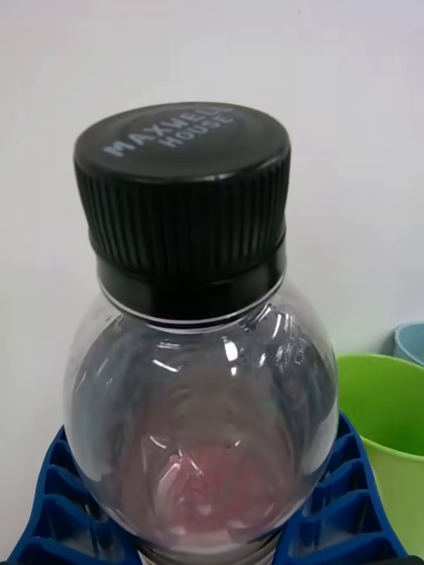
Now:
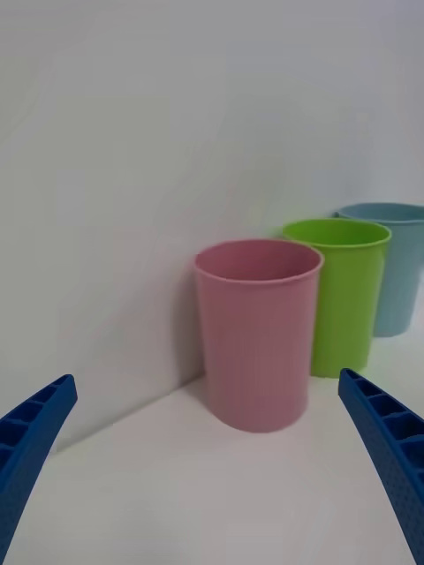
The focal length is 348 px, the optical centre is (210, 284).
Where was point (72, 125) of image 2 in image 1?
out of view
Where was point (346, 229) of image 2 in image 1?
[405, 379]
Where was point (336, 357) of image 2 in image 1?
out of view
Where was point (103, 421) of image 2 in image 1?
out of view
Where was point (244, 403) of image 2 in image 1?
out of view
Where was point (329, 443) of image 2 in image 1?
out of view
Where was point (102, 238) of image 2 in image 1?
[34, 411]
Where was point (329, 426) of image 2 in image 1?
out of view
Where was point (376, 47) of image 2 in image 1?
out of view
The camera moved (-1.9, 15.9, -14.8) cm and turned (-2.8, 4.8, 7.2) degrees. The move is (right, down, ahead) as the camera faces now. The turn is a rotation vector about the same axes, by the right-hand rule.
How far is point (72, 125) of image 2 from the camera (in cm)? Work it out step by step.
Same point in image 1: out of view, so can't triangulate
Estimated depth ~ 35.9 cm
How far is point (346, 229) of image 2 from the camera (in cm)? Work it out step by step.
Same point in image 1: (405, 379)
Lens distortion: small
Corrected for the turn = (405, 379) rotated by (2.8, -4.8, -7.2) degrees = (375, 335)
Shift in y = 335 - 229 = 106 px
Pixels from centre = 335 - 284 = 51 px
Depth = (focal length * move down - pixels from centre * move ahead) / shift = (348 * 15.9 - 51 * (-14.8)) / 106 = (5533.2 - (-754.8)) / 106 = 6288 / 106 = 59.3 cm
